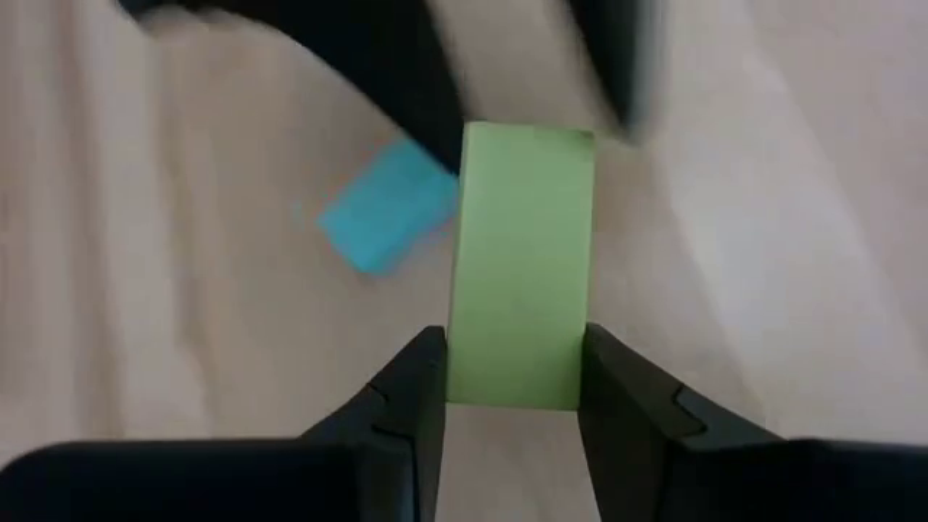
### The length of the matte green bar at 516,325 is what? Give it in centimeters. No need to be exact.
6cm

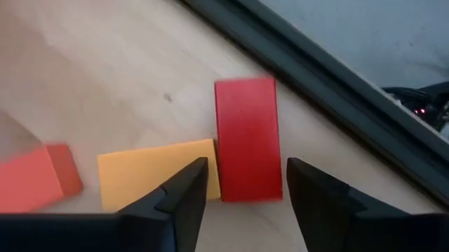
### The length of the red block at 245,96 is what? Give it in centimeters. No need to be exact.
5cm

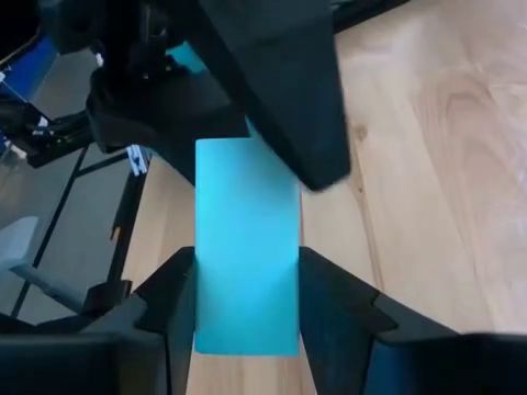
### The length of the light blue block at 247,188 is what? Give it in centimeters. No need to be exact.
6cm

